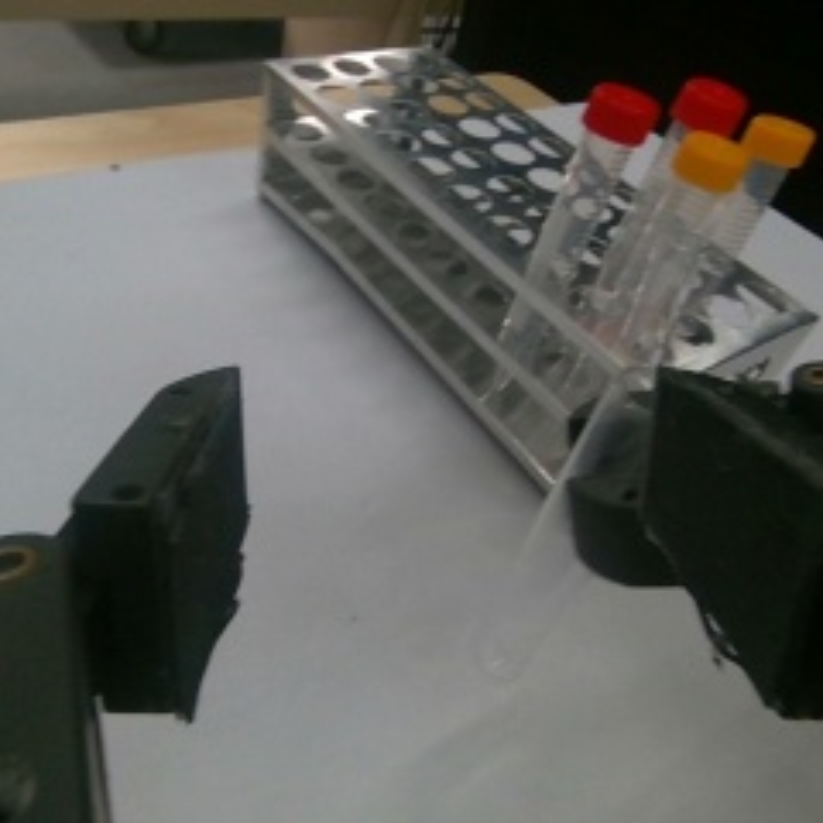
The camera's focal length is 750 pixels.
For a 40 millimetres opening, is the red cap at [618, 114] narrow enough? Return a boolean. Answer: true
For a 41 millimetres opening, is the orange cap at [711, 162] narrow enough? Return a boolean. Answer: true
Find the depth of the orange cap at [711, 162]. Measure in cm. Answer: 22.4
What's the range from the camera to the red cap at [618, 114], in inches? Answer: 8.7
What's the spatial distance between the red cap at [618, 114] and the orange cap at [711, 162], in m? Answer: 0.033
